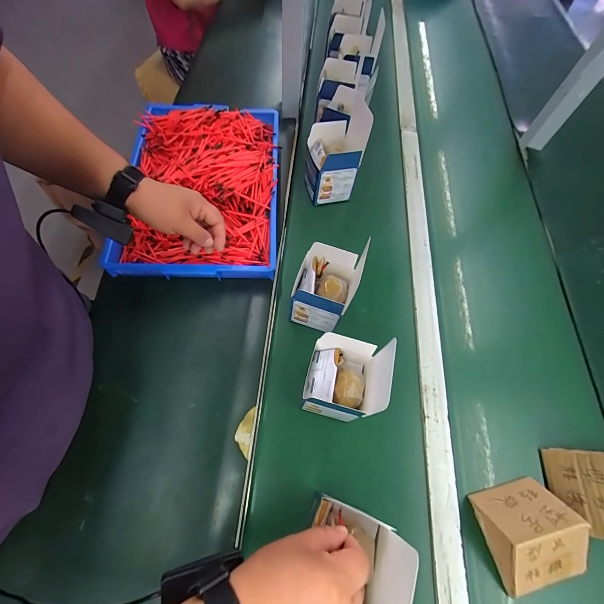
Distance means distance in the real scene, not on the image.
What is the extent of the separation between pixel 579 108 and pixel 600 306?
42.1 cm

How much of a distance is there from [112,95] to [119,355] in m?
1.454

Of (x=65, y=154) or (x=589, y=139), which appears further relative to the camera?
(x=589, y=139)

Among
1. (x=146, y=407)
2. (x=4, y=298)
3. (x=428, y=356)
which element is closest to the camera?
(x=4, y=298)

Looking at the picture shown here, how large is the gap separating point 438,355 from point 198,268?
0.425 metres

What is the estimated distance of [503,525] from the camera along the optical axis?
1.276ft

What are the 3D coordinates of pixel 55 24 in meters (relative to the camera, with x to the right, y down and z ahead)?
(-1.043, -1.173, 1.323)

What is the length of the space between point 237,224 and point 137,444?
386 millimetres

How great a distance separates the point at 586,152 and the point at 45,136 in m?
1.020

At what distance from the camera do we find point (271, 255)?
0.543 m

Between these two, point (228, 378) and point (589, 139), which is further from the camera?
point (589, 139)

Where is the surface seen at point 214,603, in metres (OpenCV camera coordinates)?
(-0.067, 0.230, 0.239)

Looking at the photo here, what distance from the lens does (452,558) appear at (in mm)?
407

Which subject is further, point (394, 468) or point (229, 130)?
point (229, 130)

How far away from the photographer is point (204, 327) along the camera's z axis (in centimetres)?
53.0

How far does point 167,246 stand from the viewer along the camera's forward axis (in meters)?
0.551

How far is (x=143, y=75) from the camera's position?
127.1cm

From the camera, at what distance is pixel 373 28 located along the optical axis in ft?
2.435

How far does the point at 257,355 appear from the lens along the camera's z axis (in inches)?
20.28

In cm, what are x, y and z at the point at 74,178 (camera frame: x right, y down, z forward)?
(-29.3, -15.8, 40.1)

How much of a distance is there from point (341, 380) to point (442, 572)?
0.276 metres

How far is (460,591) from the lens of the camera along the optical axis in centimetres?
39.5

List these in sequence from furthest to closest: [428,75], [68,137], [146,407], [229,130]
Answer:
1. [428,75]
2. [229,130]
3. [146,407]
4. [68,137]
